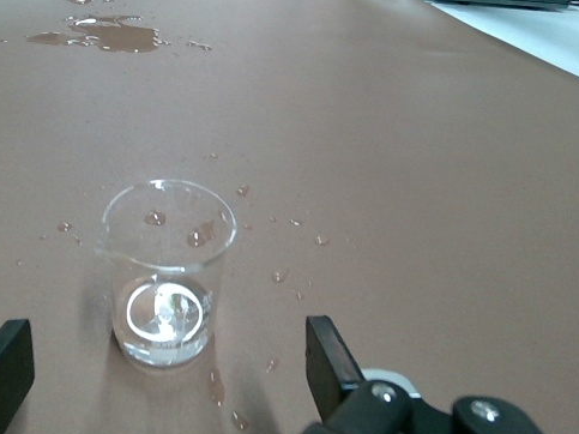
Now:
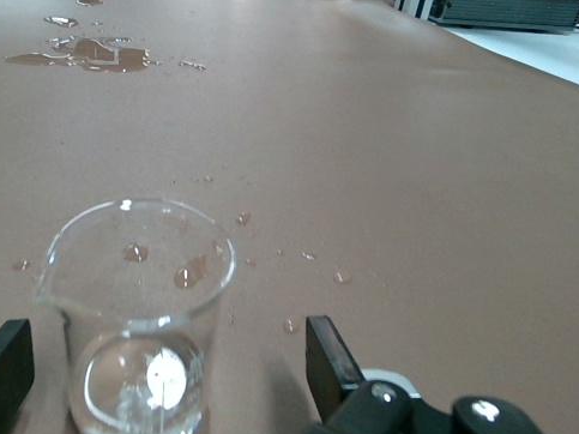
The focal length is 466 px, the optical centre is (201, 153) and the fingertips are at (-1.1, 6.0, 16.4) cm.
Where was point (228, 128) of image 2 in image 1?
[231, 109]
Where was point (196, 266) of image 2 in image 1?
[206, 229]
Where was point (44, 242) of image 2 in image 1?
[82, 209]
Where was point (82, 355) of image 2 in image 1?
[124, 291]
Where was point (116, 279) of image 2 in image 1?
[143, 239]
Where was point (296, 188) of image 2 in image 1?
[289, 165]
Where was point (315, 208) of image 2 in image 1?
[304, 182]
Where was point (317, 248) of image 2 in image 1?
[303, 216]
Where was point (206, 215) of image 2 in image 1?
[213, 191]
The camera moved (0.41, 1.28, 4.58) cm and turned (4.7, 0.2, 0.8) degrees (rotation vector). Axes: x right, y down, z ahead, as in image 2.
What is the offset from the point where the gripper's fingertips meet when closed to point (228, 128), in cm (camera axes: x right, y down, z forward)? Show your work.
In image 1: (231, 109)
Lens distortion: small
Without the rotation = (231, 109) rotated by (-4.7, -0.2, -0.8) degrees = (229, 147)
Shift in y = 147 − 128 = 19 px
Pixels from centre = 147 − 153 = -6 px
Depth = (focal length × move down − pixels from centre × move ahead) ÷ shift = (466 × 1.28 − (-6) × 4.58) ÷ 19 = (596.48 − (-27.48)) ÷ 19 = 623.96 ÷ 19 = 32.8 cm
Right of the camera = (x − centre x) × depth ÷ focal length = (228 − 201) × 32.8 ÷ 466 = 1.9 cm
Down from the camera = (y − centre y) × depth ÷ focal length = (128 − 153) × 32.8 ÷ 466 = -1.8 cm
Offset = (right, down, depth) − fingertips = (1.9, -1.8, 32.8) − (-1.1, 6.0, 16.4) = (3.0, -7.8, 16.4) cm
Between the fingers? no
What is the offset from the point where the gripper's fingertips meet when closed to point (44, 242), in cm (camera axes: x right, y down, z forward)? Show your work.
In image 1: (82, 209)
Lens distortion: small
Without the rotation = (82, 209) rotated by (-4.7, -0.2, -0.8) degrees = (80, 250)
Shift in x = 80 − 44 = 36 px
Pixels from centre = 80 − 201 = -121 px
Depth = (focal length × move right − pixels from centre × move ahead) ÷ shift = (466 × 0.41 − (-121) × 4.58) ÷ 36 = (191.06 − (-554.18)) ÷ 36 = 745.24 ÷ 36 = 20.7 cm
Right of the camera = (x − centre x) × depth ÷ focal length = (44 − 201) × 20.7 ÷ 466 = -7.0 cm
Down from the camera = (y − centre y) × depth ÷ focal length = (242 − 153) × 20.7 ÷ 466 = 4.0 cm
Offset = (right, down, depth) − fingertips = (-7.0, 4.0, 20.7) − (-1.1, 6.0, 16.4) = (-5.9, -2.0, 4.3) cm
Between the fingers? no
